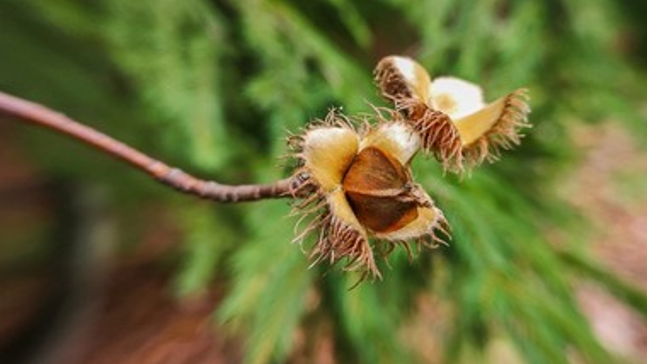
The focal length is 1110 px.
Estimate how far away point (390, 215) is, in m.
0.184
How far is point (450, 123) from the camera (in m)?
0.189
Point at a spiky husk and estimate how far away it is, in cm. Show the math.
Position in the image: (324, 216)
Edges: (307, 126), (346, 269)
Apparent size = √((346 − 307)² + (269 − 126)²) = 148 px
Real size ≈ 2.5 cm
Depth = focal length × real size / apparent size = 1110 × 2.5 / 148 = 18.8 cm
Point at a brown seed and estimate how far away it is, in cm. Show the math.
Position in the image: (378, 191)
Edges: (360, 152), (397, 228)
Apparent size = √((397 − 360)² + (228 − 152)²) = 85 px
Real size ≈ 1.4 cm
Depth = focal length × real size / apparent size = 1110 × 1.4 / 85 = 18.3 cm
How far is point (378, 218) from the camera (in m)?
0.184
